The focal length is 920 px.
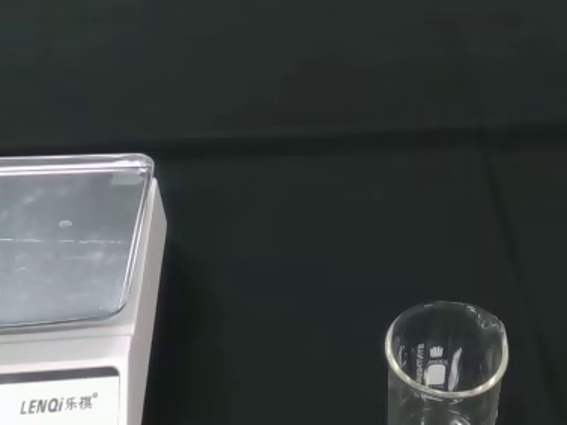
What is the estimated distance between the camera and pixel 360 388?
1.990 feet

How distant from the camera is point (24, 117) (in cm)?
83.3

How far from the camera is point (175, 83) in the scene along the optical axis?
2.843ft

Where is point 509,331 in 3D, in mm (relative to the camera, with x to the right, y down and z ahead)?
(157, 83, 637)

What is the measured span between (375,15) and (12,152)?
0.391 m

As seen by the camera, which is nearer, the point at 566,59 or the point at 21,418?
the point at 21,418

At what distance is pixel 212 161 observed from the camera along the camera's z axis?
0.782 m

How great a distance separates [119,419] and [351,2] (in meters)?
0.570

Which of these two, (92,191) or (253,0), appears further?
(253,0)

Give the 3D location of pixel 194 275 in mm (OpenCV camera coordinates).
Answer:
(-65, 47, 685)

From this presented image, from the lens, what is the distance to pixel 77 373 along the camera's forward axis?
1.830 feet

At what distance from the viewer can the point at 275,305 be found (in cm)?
66.0

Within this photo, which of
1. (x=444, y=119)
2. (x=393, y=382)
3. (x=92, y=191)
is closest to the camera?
(x=393, y=382)

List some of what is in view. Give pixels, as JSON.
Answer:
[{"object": "beaker", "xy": [447, 394]}]

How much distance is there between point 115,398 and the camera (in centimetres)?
55.3

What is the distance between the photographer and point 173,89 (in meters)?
0.860

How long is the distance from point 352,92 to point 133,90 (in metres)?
0.204

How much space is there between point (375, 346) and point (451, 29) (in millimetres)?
422
